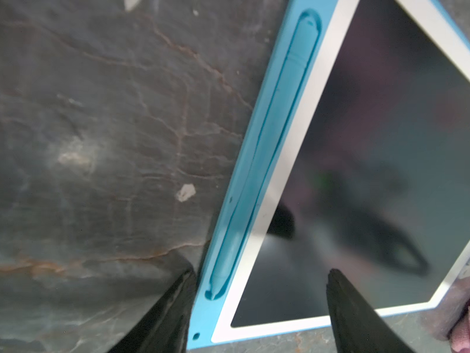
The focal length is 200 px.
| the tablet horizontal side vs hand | right |
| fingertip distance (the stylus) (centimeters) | 10 |
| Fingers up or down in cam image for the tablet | up |
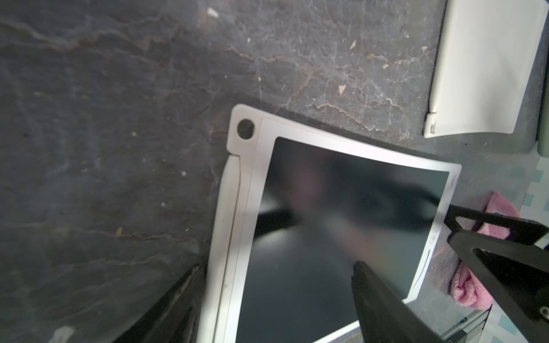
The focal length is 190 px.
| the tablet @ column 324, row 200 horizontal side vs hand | right |
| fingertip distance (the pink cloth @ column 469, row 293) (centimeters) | 36 |
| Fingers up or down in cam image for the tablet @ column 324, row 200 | up |
